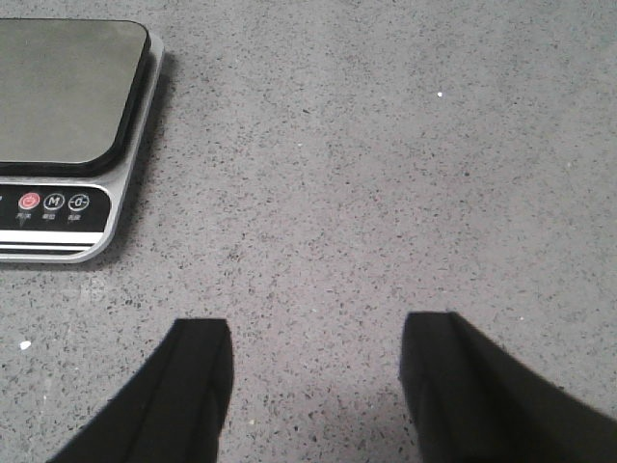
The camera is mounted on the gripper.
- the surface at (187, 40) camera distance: 408mm.
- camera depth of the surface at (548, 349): 262mm.
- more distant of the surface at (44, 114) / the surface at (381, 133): The surface at (381, 133).
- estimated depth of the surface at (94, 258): 287mm.
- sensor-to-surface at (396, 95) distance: 377mm.
